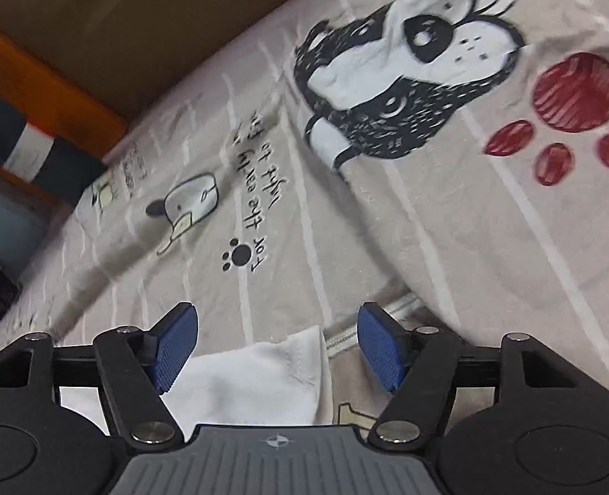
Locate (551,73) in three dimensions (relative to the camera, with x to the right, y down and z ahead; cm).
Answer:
(11.6, -7.7, 15.6)

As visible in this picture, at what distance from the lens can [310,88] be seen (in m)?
0.234

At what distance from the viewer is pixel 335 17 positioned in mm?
272

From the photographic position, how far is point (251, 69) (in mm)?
322

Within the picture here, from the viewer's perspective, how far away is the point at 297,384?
0.580ft

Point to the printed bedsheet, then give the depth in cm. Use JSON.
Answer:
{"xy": [512, 231], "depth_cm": 14.6}

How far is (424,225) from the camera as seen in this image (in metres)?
0.171

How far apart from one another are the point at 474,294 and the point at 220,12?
14.09 inches

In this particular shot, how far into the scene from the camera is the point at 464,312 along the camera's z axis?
5.61 inches

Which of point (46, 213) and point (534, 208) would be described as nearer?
point (534, 208)

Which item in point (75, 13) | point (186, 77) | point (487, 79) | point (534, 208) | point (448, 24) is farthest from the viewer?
point (186, 77)

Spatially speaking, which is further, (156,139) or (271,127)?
(156,139)

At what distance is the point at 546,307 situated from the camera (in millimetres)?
125

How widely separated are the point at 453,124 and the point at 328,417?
14.3 cm

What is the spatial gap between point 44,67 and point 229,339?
0.381 metres

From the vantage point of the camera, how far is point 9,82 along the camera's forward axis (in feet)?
1.161

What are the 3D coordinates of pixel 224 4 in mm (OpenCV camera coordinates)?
(-75, -235, 351)
